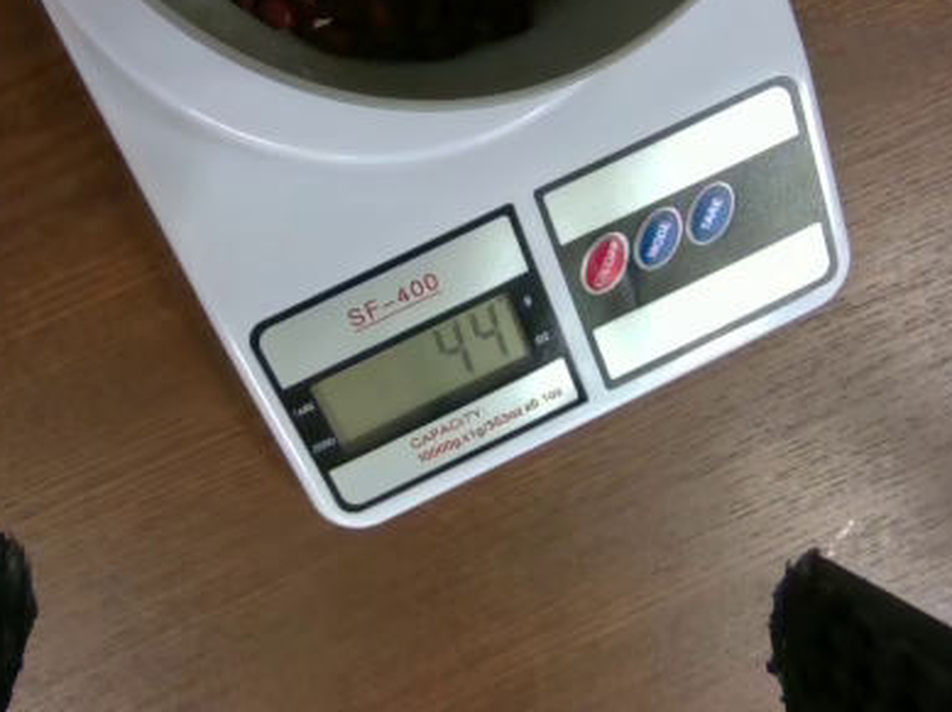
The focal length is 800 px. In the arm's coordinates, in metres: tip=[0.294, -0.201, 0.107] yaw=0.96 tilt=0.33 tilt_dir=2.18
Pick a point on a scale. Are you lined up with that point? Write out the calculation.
Scale: pixel (473, 270)
Going straight down, the gripper lands at: (365, 393)
Offset right in the image ~ 0.025 m
Offset up in the image ~ 0.030 m
Image right, in the arm's axes = (cos(yaw), sin(yaw)) = (cos(0.96), sin(0.96)) = (0.574, 0.819)
Image up, in the arm's axes = (-sin(yaw), cos(yaw)) = (-0.819, 0.574)
Move = offset right * image right + offset up * image up = 0.025 * (0.574, 0.819) + 0.030 * (-0.819, 0.574) = (-0.010, 0.038) m
New position = tip + move = (0.294, -0.201) + (-0.010, 0.038) = (0.284, -0.163) m
Distance to move = sqrt((-0.010)**2 + 0.038**2) = 0.039 m
Lined up (within 0.02 m)? 0.039 >= 0.02, so no
